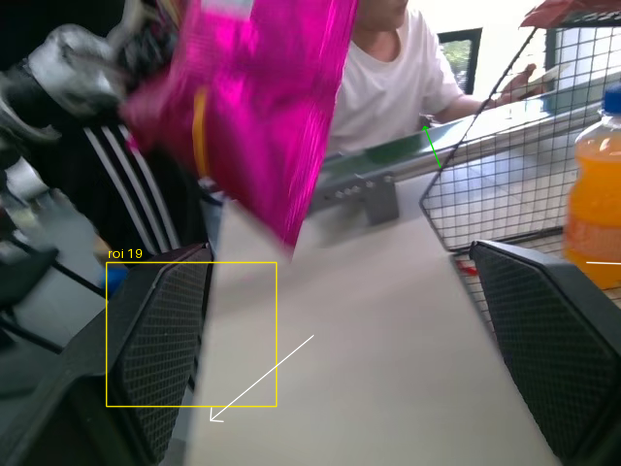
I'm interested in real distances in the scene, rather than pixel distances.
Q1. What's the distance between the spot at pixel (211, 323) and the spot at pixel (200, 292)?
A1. about 33.6 cm

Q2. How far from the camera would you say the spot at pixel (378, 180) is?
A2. about 46.7 cm

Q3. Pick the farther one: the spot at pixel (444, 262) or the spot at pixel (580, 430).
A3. the spot at pixel (444, 262)

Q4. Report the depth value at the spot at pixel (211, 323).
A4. about 40.7 cm

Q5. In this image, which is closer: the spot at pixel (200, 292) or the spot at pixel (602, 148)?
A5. the spot at pixel (200, 292)

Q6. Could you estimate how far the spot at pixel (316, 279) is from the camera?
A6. about 42.1 cm

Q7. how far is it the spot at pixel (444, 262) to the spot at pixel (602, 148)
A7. about 16.1 cm

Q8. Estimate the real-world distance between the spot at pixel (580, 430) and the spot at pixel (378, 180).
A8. about 41.7 cm

